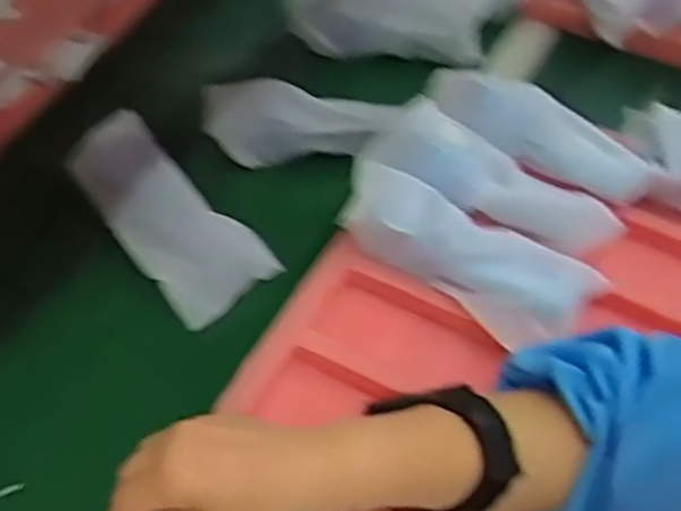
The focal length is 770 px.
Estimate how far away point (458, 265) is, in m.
0.540
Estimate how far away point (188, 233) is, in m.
0.599
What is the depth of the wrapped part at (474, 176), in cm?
60.2
